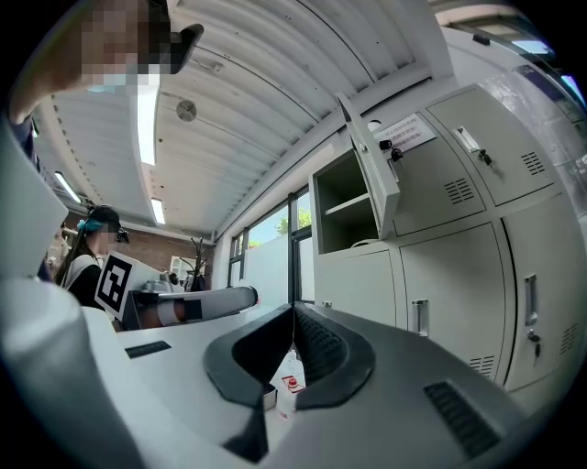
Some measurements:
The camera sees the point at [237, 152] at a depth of 1.654 metres.
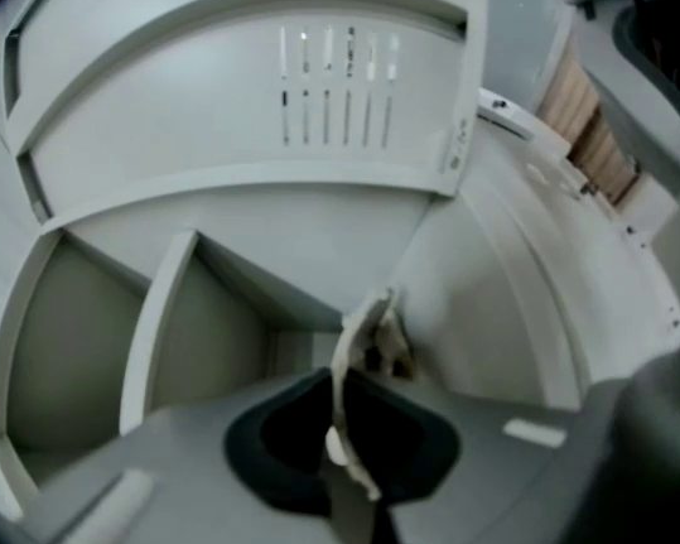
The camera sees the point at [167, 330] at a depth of 0.101 metres.
